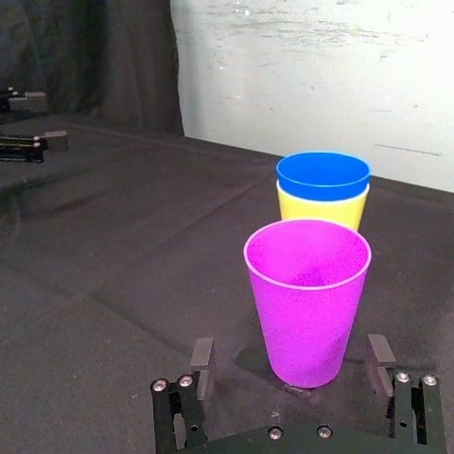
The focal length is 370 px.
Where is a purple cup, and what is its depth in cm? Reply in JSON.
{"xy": [307, 265], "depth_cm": 22.8}
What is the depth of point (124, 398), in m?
0.209
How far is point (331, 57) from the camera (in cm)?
69.7
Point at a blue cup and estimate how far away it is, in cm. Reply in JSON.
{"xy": [314, 175], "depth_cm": 28.3}
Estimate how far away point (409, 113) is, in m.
0.658
